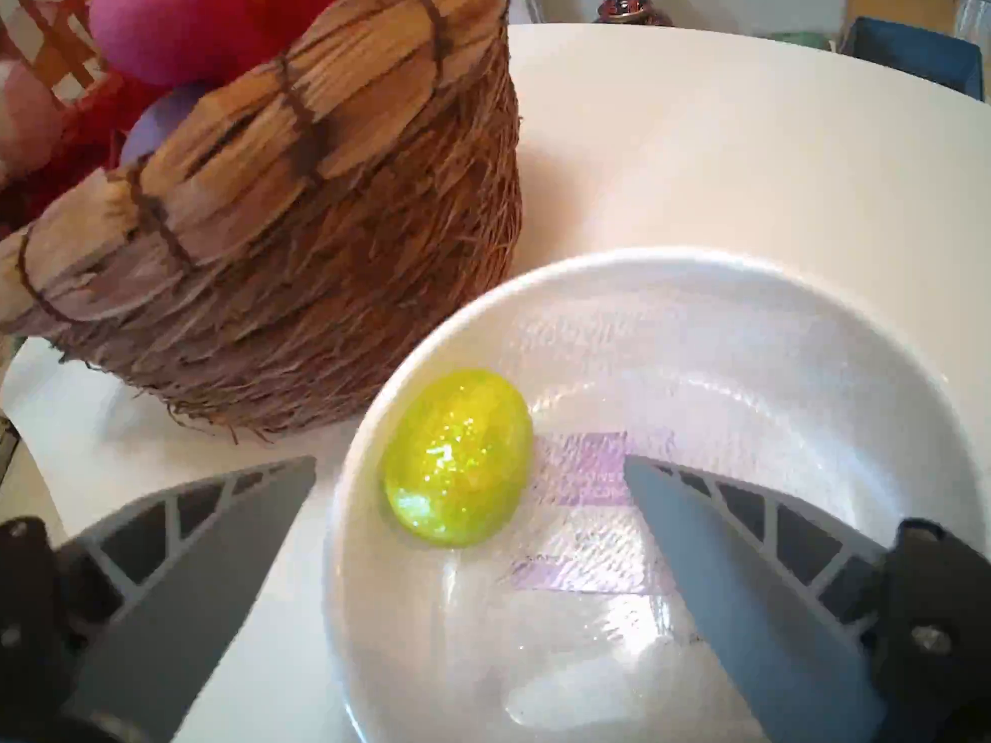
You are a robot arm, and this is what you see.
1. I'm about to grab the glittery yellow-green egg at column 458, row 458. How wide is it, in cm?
approx. 3.5 cm
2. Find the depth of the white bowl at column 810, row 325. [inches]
approx. 4.3 in
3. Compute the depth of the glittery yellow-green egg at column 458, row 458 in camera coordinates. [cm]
approx. 11.0 cm
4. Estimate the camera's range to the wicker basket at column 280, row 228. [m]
approx. 0.117 m
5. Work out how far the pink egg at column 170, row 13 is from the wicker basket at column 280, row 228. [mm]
approx. 66 mm
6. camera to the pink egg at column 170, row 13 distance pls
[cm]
approx. 11.1 cm
